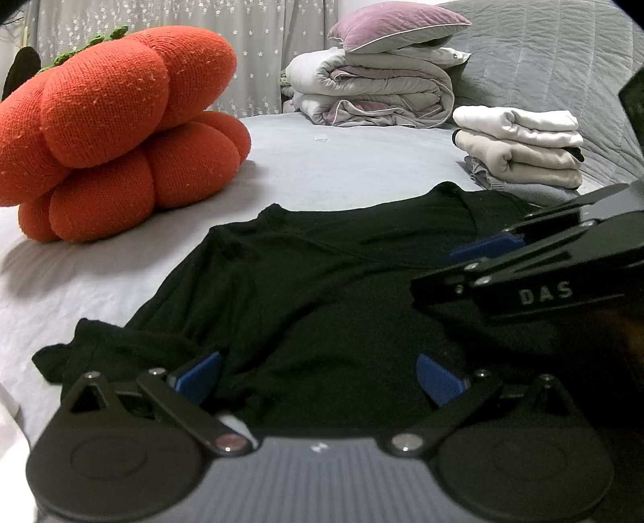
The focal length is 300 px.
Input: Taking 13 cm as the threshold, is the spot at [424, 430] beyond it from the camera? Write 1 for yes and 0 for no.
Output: 0
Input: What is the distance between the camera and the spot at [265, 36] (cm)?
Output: Looks like 155.4 cm.
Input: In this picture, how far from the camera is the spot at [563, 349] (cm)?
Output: I'd say 13.2 cm.
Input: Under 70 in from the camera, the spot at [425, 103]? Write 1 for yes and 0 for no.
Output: 1
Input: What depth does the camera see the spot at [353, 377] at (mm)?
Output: The spot at [353, 377] sits about 131 mm away.
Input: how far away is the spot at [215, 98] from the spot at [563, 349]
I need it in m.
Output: About 0.379 m apart.
